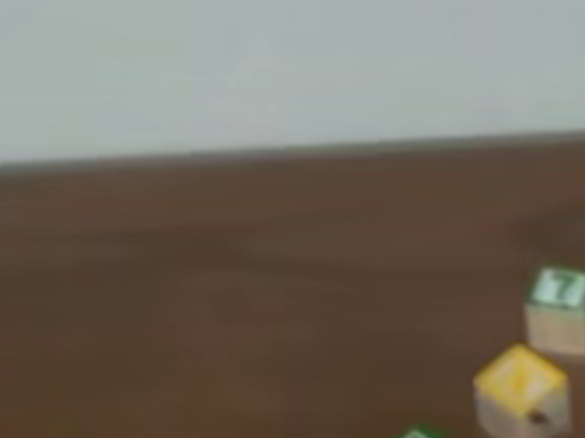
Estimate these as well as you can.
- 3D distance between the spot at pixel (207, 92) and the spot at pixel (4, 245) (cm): 15.8
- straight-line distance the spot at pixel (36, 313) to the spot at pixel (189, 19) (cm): 20.0
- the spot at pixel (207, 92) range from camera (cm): 65.3
